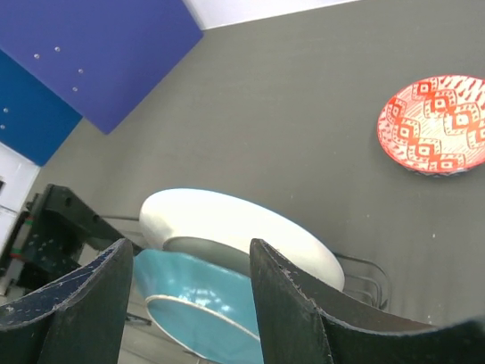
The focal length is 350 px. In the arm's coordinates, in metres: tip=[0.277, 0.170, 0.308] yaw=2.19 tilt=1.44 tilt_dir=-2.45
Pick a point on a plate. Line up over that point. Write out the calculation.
Plate: at (432, 122)
Where the gripper would land: (324, 345)
Offset right in the image ≈ 0.168 m
Offset up in the image ≈ 0.224 m
Image right, in the arm's axes = (cos(yaw), sin(yaw)) = (cos(2.19), sin(2.19)) = (-0.580, 0.814)
Image up, in the arm's axes = (-sin(yaw), cos(yaw)) = (-0.814, -0.580)
Move = offset right × image right + offset up × image up = 0.168 × (-0.580, 0.814) + 0.224 × (-0.814, -0.580) = (-0.280, 0.007) m
Goal = tip + move = (0.277, 0.170) + (-0.280, 0.007) = (-0.003, 0.177) m
Length of the move = √((-0.280)² + 0.007²) = 0.280 m
Lined up before moving (within 0.02 m)? 0.280 ≥ 0.02, so no
